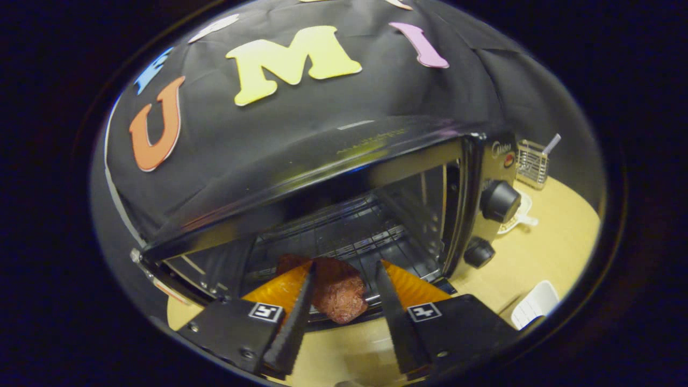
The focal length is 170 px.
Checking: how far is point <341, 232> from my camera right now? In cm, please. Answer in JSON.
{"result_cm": 24.5}
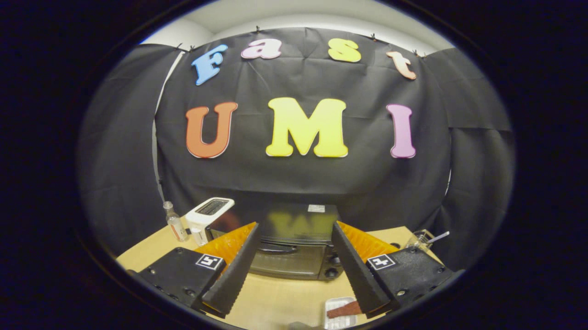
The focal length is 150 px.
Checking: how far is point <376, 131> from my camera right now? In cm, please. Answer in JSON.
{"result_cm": 59.0}
